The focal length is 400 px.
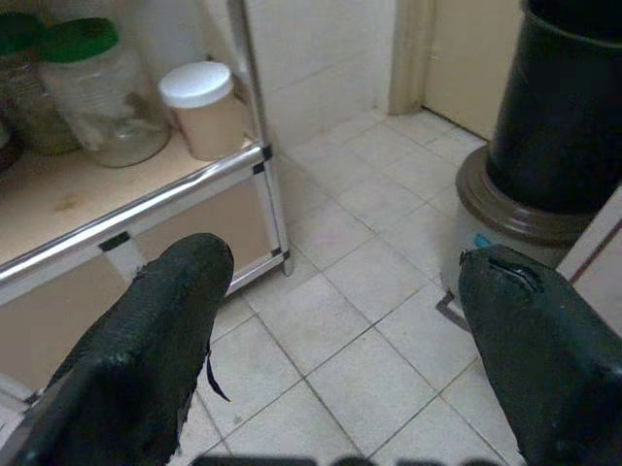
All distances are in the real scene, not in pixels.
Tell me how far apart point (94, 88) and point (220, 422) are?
2.050 ft

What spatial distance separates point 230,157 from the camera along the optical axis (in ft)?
2.222

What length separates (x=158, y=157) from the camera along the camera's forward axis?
2.251 ft

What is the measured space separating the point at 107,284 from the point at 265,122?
0.381m

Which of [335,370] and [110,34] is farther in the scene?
[335,370]

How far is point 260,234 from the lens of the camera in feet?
2.720

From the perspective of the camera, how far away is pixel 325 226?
1.056 meters

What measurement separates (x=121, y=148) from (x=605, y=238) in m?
0.696

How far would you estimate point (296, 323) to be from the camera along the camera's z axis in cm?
88.4

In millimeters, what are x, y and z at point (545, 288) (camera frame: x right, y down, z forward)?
(41, 10, 70)

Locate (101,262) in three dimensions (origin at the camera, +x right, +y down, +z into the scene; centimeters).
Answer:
(-33.6, 4.8, 62.5)

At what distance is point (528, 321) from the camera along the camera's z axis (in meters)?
0.069

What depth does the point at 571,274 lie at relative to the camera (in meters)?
0.487

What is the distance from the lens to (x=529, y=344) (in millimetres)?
69

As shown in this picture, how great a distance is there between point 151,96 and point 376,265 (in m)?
0.609

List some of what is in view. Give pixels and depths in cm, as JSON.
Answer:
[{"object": "white-lidded tub", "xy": [201, 112], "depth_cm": 60.8}, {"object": "green-lidded jar", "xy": [98, 91], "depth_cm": 59.2}]

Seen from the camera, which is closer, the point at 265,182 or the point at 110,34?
the point at 110,34
